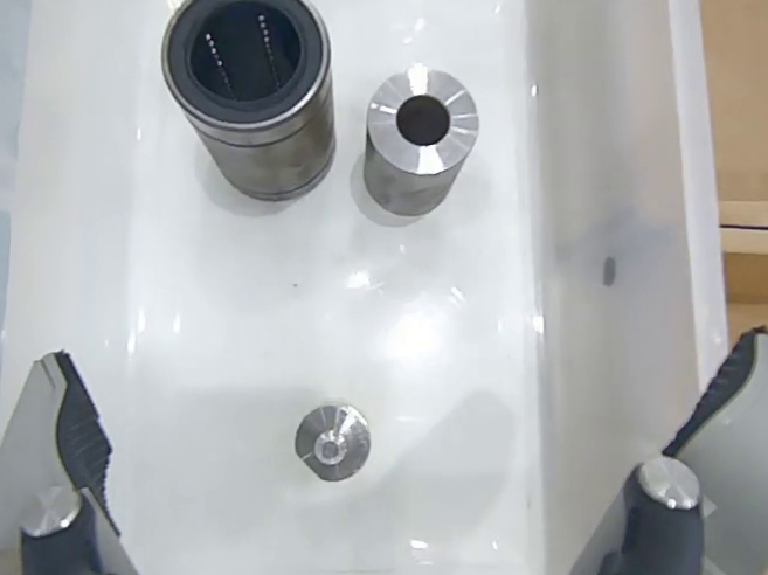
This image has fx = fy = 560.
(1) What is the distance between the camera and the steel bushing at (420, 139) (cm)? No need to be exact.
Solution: ~20 cm.
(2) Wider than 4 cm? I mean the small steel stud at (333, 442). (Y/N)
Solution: N.
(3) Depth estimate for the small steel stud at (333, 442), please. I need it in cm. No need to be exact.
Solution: ~18 cm.
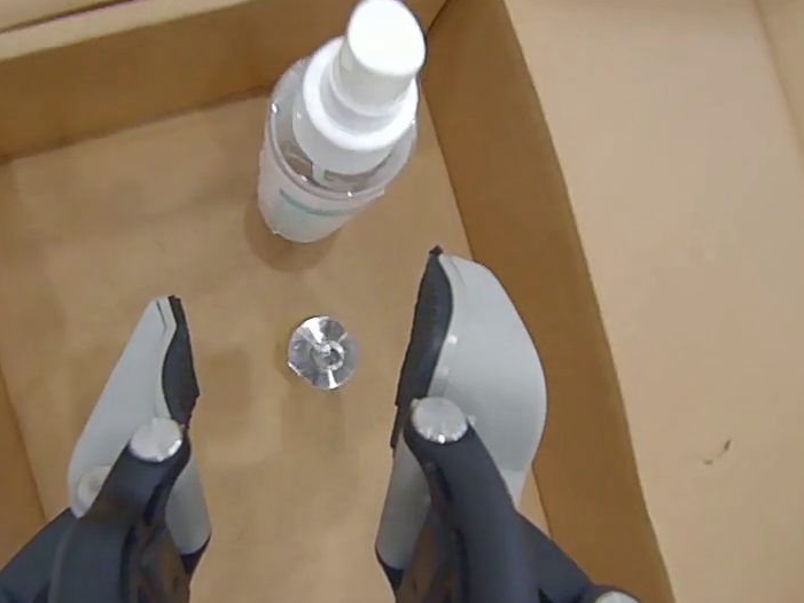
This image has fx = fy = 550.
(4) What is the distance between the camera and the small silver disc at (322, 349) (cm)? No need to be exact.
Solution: ~23 cm.
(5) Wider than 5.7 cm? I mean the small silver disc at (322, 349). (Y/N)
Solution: N.
